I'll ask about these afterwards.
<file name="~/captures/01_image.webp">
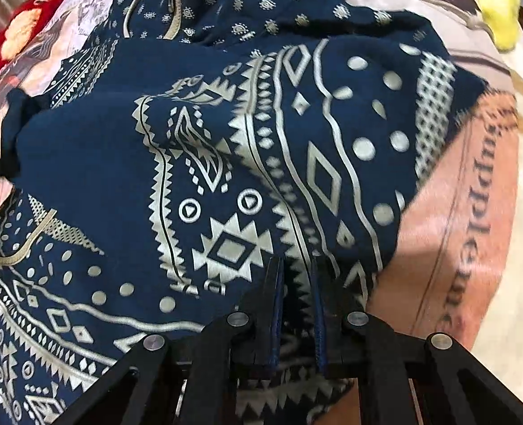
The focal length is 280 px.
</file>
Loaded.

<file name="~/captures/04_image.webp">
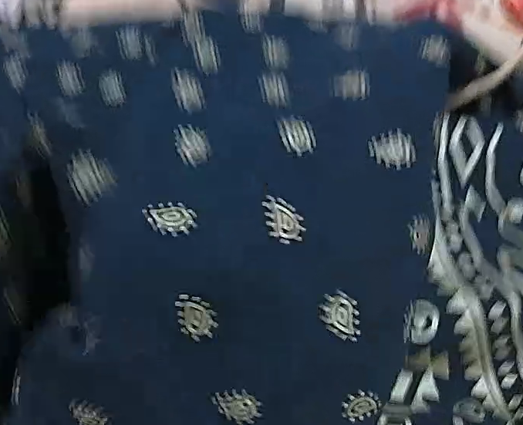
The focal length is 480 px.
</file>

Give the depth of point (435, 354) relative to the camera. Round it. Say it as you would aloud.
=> Fourteen centimetres
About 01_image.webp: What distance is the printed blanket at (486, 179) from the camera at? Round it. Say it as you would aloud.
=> Ten centimetres
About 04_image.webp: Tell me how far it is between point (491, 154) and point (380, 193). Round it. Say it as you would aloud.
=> Eight centimetres
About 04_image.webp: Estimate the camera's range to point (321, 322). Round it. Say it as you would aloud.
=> Twelve centimetres
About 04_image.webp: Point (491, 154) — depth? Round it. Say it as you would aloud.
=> Eighteen centimetres
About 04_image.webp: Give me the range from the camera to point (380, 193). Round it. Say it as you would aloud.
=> Thirteen centimetres
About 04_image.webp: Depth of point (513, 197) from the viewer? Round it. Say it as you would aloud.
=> Seventeen centimetres
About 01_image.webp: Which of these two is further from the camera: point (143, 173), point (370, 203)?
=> Point (143, 173)
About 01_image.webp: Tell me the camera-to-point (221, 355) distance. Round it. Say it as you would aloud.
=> Six centimetres
